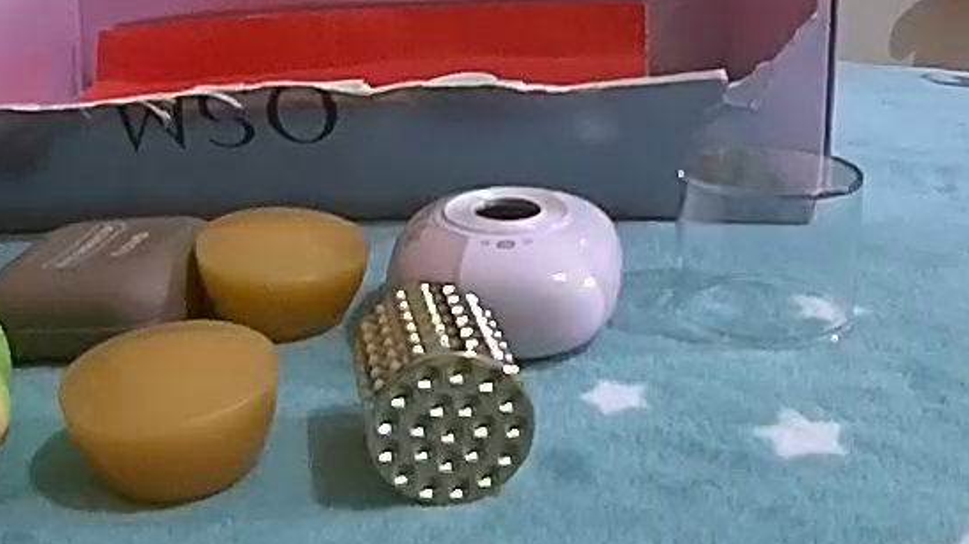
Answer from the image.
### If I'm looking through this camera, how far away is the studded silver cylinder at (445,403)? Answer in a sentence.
The distance between the lens and the studded silver cylinder at (445,403) is 6.2 in.

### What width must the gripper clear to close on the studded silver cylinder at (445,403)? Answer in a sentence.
The estimated width of the studded silver cylinder at (445,403) is 0.9 in.

